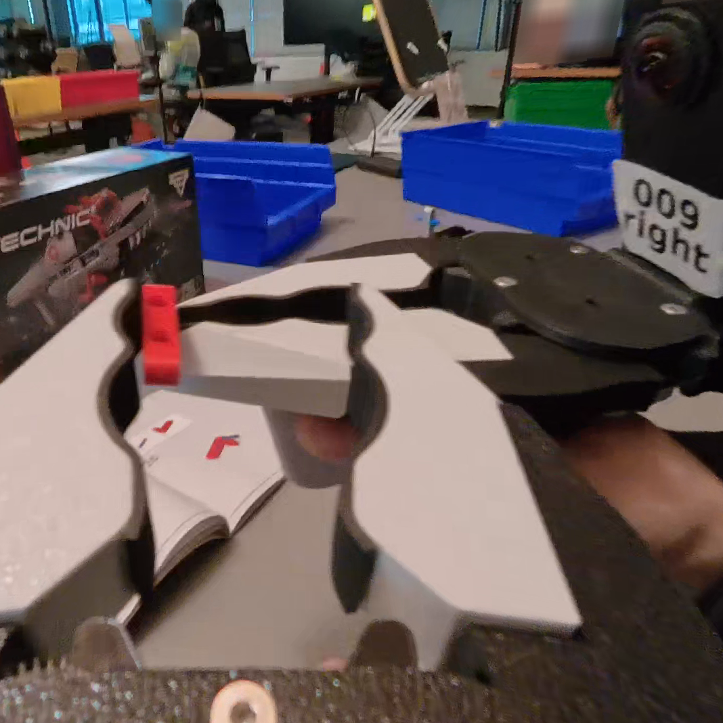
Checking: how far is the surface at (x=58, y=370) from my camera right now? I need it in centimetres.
~9.1cm
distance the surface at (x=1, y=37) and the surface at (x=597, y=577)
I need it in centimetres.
~282.7cm
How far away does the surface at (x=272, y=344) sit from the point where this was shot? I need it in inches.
~5.4in
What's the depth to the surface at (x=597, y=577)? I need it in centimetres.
~7.5cm
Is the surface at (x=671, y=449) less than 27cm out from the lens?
yes
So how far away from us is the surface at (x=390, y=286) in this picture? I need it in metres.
~0.171m
